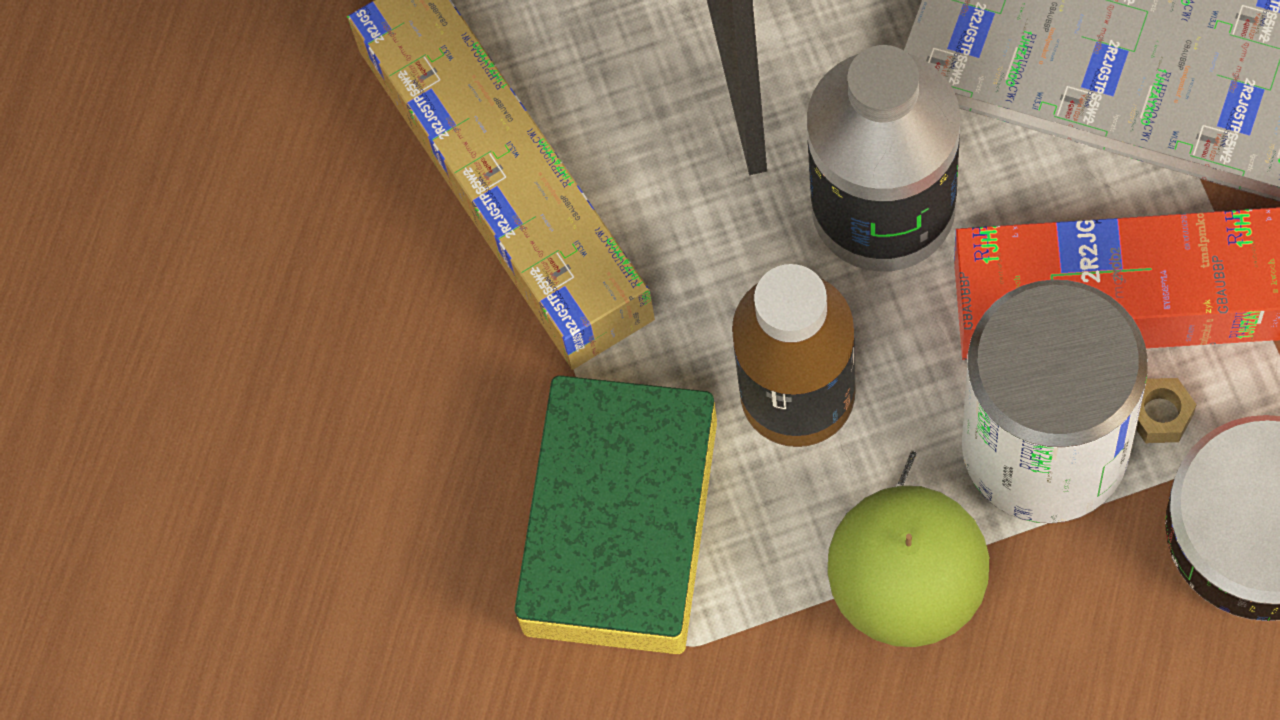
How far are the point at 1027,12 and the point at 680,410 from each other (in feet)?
0.842

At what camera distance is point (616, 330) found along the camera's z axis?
4.607 ft

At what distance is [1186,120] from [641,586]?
1.092 ft

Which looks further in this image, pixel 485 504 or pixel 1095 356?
pixel 485 504

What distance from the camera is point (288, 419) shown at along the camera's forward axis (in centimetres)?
141.7

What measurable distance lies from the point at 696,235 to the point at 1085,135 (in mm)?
184

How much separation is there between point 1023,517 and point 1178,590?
74mm

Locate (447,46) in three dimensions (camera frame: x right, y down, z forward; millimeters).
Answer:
(-89, -144, 1435)

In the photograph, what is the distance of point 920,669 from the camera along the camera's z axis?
1.354 meters

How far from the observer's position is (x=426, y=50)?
56.50 inches

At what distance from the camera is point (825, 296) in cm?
129.6

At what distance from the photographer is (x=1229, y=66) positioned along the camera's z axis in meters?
1.428

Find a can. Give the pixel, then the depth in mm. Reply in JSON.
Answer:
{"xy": [1052, 400], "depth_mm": 1277}

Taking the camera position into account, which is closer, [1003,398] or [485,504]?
[1003,398]

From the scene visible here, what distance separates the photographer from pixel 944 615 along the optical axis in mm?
1312

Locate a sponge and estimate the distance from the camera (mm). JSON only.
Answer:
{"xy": [617, 514], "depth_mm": 1353}

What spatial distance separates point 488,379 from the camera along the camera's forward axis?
1.417 metres

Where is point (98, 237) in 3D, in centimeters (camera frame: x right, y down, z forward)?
(-25.3, -5.7, 145.7)
